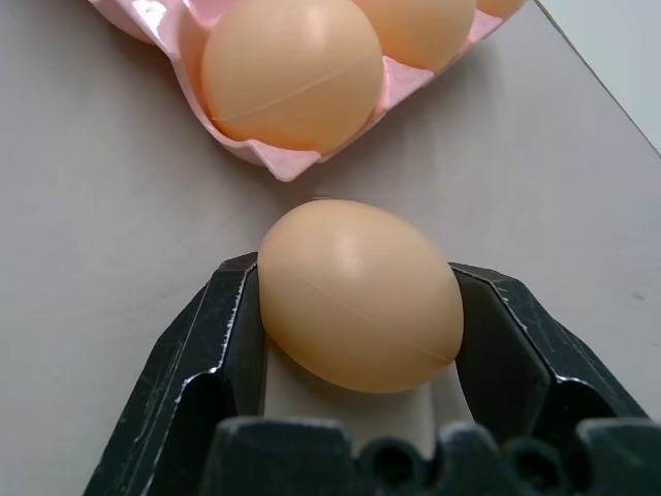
Guess how far the point at <215, 318> is from the lens.
Answer: It's about 0.067 meters away.
Please verify whether the lens is less than 0.06 meters from the egg @ <357, 295>. Return a boolean. It may not be in the frame, in which case answer NOT_FOUND.
Answer: False
Distance, the point at <490, 303> to the point at <294, 112>?
Answer: Roughly 0.053 meters in a straight line.
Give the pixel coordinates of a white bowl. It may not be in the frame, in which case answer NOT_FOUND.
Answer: NOT_FOUND
